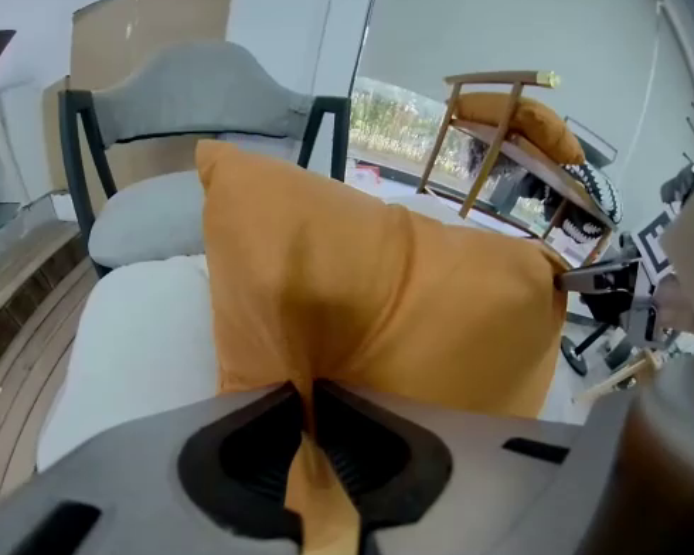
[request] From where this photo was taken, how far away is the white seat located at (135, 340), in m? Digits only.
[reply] 0.144
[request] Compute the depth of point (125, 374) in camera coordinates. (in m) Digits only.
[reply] 0.131
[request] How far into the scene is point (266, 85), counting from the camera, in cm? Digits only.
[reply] 39.8
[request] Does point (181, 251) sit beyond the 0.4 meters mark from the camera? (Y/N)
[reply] N
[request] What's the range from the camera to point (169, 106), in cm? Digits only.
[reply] 30.6
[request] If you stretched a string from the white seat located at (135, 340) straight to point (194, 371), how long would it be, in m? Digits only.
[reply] 0.071
